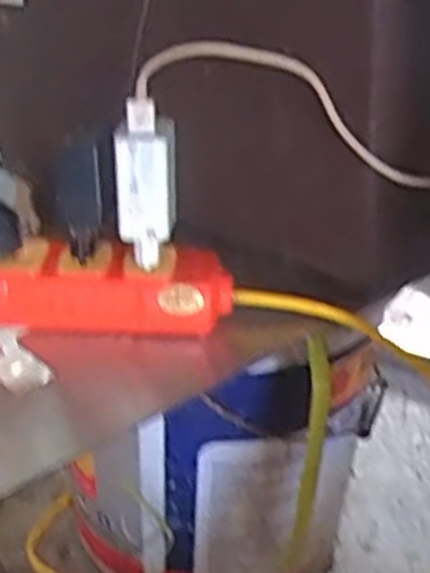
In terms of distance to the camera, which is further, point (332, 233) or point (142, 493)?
point (142, 493)

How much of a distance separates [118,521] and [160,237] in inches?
13.51

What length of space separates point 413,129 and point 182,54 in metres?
0.13

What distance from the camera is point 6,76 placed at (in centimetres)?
64.2

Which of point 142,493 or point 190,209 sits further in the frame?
point 142,493

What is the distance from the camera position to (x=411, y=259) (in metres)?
0.58

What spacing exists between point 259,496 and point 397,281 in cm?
22.2

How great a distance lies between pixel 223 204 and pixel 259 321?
87 mm

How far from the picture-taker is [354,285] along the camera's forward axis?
21.81 inches

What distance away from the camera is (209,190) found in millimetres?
565

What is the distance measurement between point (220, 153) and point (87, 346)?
145mm

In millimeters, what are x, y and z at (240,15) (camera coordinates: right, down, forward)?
(13, -144, 495)

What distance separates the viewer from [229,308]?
0.52 metres

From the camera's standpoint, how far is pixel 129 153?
471 mm

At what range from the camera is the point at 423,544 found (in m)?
0.86

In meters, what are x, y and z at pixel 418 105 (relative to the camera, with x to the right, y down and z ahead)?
(0.108, -0.096, 0.499)

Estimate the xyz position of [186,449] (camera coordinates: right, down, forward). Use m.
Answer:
(-0.021, 0.123, 0.670)

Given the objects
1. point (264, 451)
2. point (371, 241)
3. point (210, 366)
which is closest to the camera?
point (210, 366)

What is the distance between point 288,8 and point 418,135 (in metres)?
0.10

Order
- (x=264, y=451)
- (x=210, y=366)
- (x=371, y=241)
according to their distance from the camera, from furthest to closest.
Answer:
1. (x=264, y=451)
2. (x=371, y=241)
3. (x=210, y=366)

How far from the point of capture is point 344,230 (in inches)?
21.38

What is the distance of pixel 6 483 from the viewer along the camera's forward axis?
1.300 feet

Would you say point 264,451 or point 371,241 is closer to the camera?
point 371,241
